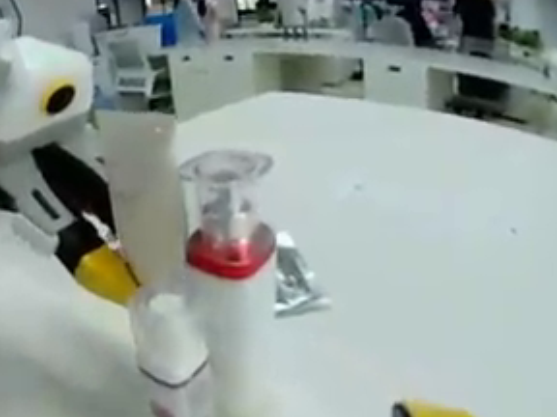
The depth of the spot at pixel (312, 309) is 0.3 m.
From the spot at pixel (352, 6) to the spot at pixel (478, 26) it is 1.9 m.
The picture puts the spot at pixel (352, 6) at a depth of 4.7 m.
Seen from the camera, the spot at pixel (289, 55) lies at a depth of 2.9 m.
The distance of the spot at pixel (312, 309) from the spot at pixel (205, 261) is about 0.2 m.
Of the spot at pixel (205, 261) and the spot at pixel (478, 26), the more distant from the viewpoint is the spot at pixel (478, 26).
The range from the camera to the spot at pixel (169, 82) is 3.3 m.
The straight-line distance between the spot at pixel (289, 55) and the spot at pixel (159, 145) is 3.0 m.
